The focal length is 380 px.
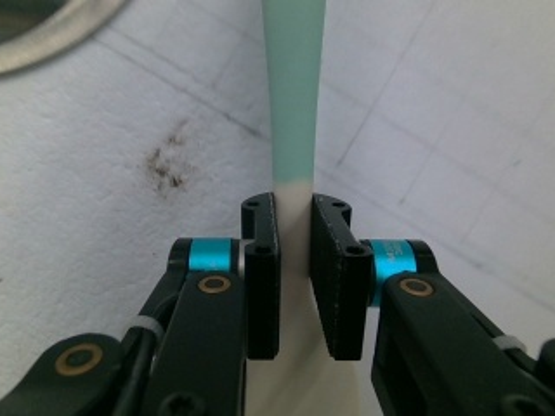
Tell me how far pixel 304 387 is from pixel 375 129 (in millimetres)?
81

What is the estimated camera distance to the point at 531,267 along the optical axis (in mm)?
127

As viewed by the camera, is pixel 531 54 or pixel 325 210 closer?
pixel 325 210

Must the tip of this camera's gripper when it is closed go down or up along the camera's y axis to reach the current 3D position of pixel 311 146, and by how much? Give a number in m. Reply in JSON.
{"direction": "up", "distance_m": 0.023}

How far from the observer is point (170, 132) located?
0.12m

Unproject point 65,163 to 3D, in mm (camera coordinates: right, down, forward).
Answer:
(-69, -14, 118)

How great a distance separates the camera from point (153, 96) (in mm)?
119

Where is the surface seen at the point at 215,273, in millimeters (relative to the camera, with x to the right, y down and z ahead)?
(-12, 13, 72)

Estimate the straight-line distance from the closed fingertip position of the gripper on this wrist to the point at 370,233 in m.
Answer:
0.03

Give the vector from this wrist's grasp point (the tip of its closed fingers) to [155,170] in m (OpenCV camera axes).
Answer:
(-0.043, -0.020, 0.006)

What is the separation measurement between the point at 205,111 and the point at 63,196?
2.11 inches

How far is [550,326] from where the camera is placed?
0.13 meters

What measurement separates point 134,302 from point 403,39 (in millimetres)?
122

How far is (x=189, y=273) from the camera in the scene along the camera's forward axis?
7.6 cm

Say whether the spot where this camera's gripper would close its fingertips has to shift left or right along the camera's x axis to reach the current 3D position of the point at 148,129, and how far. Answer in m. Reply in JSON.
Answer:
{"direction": "left", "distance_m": 0.045}

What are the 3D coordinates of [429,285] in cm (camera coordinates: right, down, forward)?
(2.7, 1.4, 7.0)

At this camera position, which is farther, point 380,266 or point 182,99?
point 182,99

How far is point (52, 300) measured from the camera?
0.387 ft

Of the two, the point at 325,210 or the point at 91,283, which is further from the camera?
the point at 91,283

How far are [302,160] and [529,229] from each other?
0.274ft

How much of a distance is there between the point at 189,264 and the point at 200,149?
0.174ft

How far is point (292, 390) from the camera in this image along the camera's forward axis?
0.329 ft

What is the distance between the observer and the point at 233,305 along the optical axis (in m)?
0.06

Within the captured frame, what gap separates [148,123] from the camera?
119mm

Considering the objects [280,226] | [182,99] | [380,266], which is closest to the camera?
[380,266]

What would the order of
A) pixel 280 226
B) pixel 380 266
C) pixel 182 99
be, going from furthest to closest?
1. pixel 182 99
2. pixel 280 226
3. pixel 380 266

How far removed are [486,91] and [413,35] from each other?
30 millimetres
